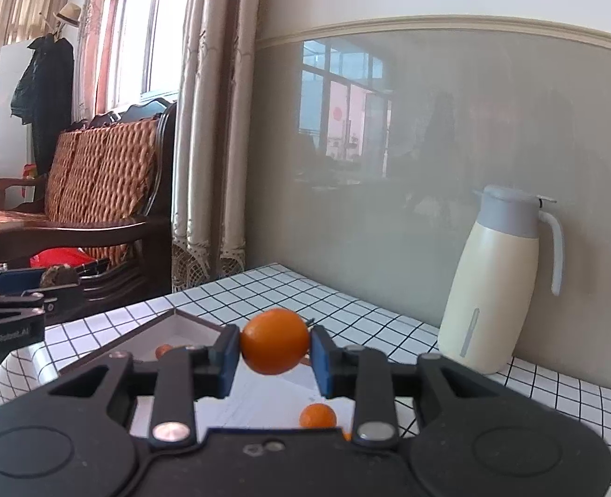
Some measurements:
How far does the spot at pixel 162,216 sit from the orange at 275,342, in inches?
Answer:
about 34.1 in
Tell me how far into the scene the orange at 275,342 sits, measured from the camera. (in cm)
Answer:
about 12.6 cm
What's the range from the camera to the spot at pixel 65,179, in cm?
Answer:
about 152.0 cm
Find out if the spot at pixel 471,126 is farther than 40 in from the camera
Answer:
no
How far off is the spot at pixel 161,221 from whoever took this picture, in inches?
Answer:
about 34.4 in
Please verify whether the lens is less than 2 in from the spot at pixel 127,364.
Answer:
no
